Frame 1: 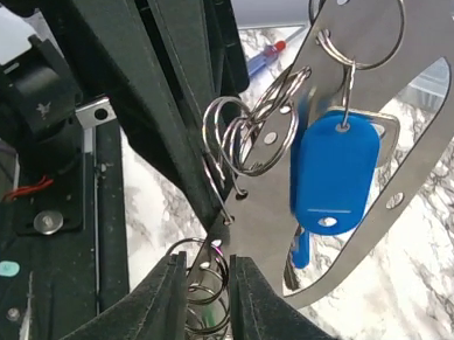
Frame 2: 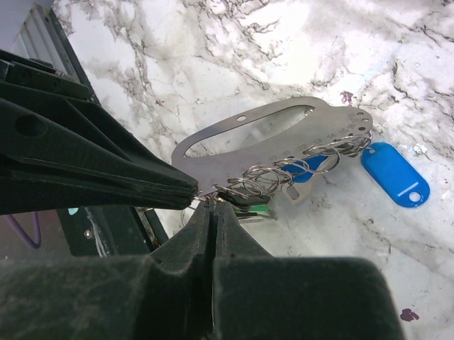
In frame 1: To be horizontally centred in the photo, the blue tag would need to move left.
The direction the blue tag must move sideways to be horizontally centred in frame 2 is left.
